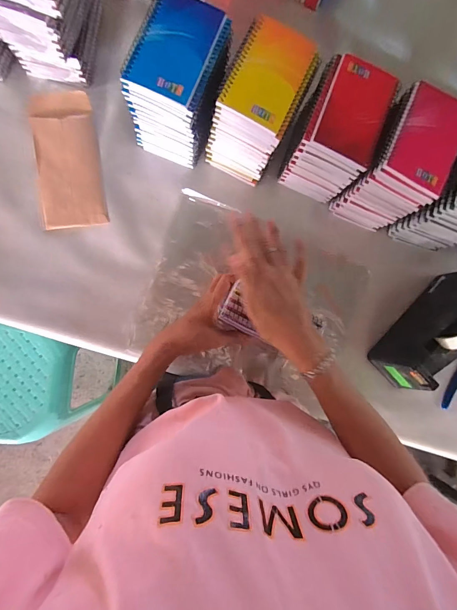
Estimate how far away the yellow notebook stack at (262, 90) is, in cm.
45.3
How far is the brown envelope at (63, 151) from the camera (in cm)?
47.7
